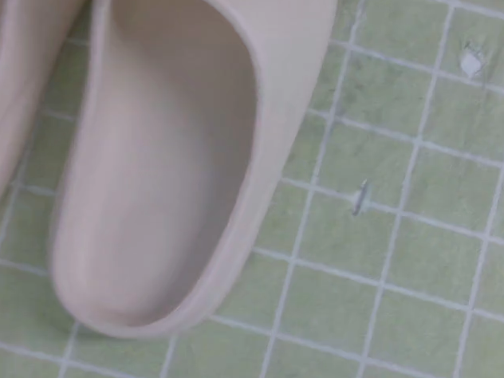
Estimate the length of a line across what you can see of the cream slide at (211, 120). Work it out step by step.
Real size ≈ 10.1 cm
Edge pixels: (85, 97), (294, 136)
Size in pixels = √((294 - 85)² + (136 - 97)²) = 213 px
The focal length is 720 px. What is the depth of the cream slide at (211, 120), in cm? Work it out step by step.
Distance = focal length × real size / size in pixels = 720 × 10.1 / 213 = 34.1 cm
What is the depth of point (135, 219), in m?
0.364
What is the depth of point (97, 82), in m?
0.329
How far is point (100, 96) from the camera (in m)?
0.338
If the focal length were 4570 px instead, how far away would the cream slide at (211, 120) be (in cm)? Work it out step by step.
Distance = focal length × real size / size in pixels = 4570 × 10.1 / 213 = 216.7 cm
